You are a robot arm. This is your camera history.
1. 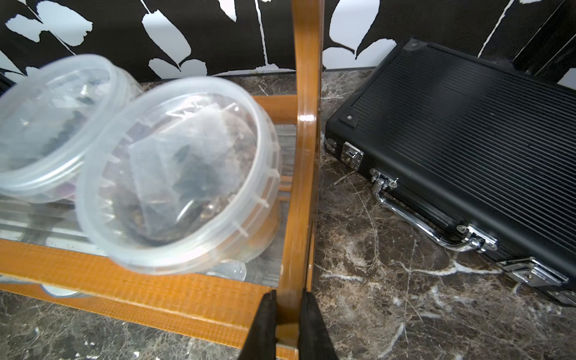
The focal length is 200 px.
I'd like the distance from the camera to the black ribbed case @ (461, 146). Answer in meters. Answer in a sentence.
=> Its depth is about 0.223 meters.
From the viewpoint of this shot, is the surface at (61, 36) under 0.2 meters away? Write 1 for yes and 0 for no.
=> 0
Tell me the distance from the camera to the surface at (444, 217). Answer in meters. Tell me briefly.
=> 0.222 meters.
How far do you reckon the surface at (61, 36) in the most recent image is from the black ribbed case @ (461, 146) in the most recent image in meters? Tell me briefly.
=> 0.728 meters
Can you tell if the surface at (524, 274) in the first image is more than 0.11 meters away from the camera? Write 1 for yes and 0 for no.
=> 1
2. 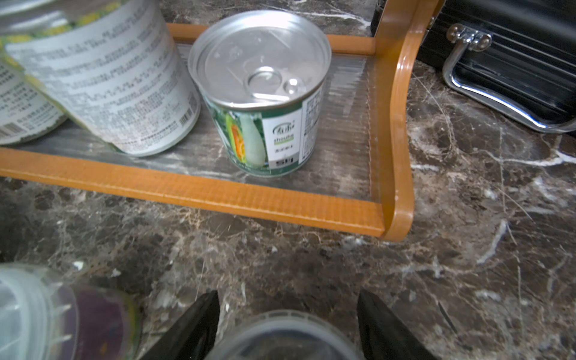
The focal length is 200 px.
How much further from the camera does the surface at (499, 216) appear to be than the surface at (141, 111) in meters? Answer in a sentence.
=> The surface at (499, 216) sits 0.020 meters further back.
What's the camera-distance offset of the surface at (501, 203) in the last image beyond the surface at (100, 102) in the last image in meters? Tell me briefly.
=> Roughly 0.039 meters farther from the camera.
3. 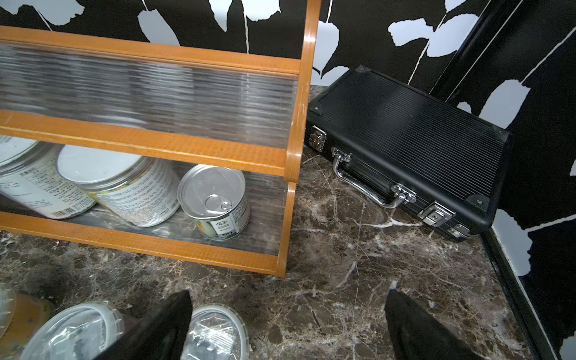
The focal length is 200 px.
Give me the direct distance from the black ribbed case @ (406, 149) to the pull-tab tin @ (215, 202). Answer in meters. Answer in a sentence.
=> I'd say 0.273 meters.
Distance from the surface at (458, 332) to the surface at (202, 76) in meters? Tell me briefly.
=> Roughly 0.394 meters in a straight line.
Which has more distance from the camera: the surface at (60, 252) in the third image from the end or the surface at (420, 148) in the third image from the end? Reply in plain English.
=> Farther: the surface at (420, 148) in the third image from the end
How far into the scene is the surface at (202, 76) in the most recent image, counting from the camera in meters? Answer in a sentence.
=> I'd estimate 0.214 meters.
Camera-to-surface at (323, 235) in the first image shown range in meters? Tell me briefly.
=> About 0.266 meters.
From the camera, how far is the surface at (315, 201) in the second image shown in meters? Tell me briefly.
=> Estimated at 0.133 meters.
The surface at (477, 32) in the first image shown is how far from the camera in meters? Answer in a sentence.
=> The camera is 0.325 meters from the surface at (477, 32) in the first image shown.
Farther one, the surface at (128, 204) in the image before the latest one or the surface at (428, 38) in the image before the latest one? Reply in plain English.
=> the surface at (428, 38) in the image before the latest one
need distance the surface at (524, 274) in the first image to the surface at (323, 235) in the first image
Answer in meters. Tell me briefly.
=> Around 0.191 meters, point to point.
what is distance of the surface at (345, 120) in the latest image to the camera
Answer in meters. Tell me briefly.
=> 0.325 meters from the camera.
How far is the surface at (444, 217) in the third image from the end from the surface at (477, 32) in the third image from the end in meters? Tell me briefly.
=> 0.313 meters or so.
